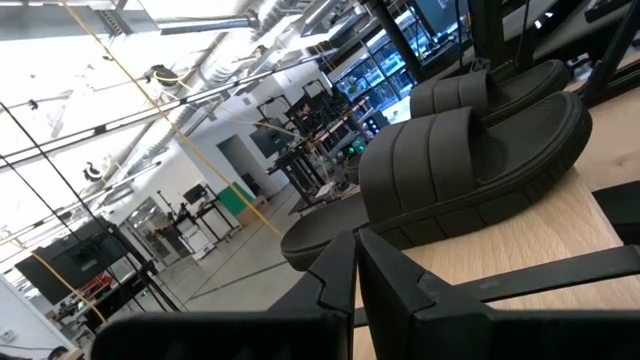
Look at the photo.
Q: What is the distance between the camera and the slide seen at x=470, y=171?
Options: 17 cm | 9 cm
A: 17 cm
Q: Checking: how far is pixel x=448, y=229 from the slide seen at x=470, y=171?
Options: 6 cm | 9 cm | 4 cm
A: 4 cm
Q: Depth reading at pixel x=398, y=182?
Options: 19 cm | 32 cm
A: 19 cm
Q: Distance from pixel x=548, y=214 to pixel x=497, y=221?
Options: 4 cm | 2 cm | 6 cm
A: 2 cm
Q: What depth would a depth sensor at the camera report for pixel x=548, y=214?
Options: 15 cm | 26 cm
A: 15 cm
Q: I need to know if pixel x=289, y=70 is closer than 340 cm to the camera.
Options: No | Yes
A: No
